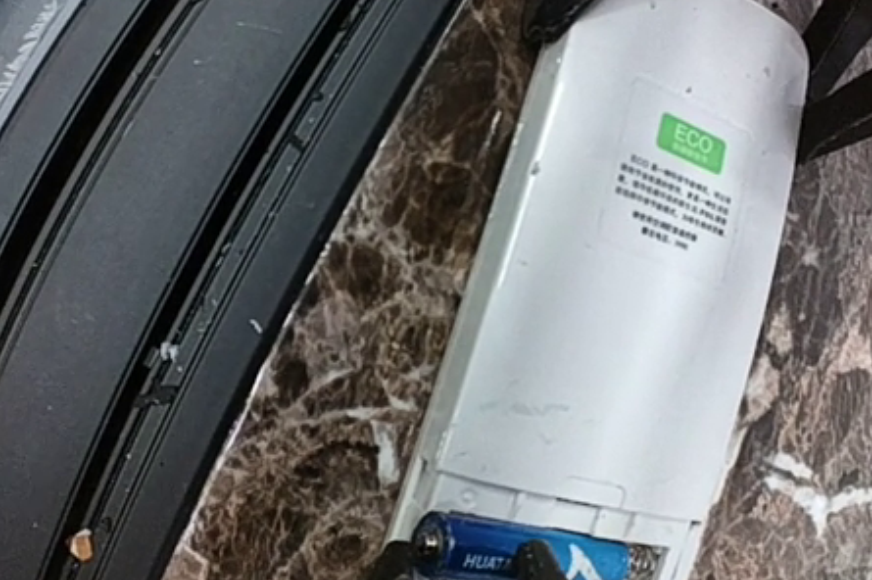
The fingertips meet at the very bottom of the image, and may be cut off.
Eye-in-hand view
what's the in-plane offset to the blue battery near (463, 547) from the tool tip's line
Answer in millimeters.
0 millimeters left, then 4 millimeters up
